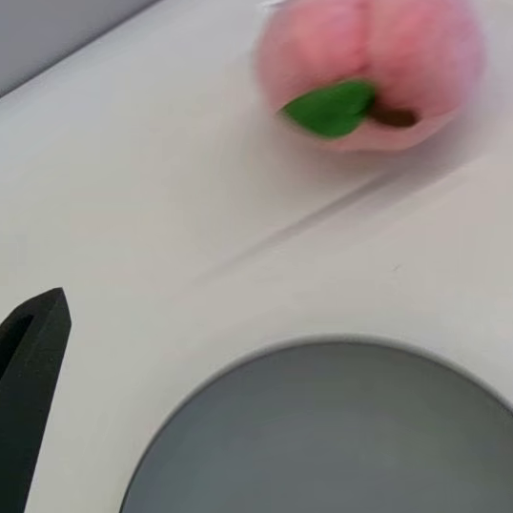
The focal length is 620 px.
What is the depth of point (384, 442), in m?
0.305
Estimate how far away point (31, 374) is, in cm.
10.0
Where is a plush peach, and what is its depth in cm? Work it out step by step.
Pixel: (369, 49)
Edges: (256, 65), (482, 65)
Size in the image = 482 - 256 = 226 px
Physical size ≈ 11.5 cm
Distance from the camera = focal length · physical size / size in the image = 620 · 11.5 / 226 = 31.5 cm
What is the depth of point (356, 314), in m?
0.341
